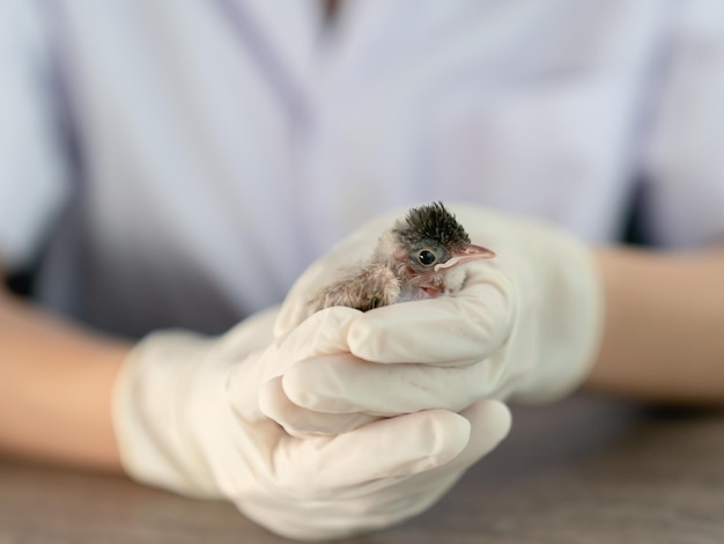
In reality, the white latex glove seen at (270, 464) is 77 mm wide.
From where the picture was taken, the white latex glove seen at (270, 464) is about 391 mm away.
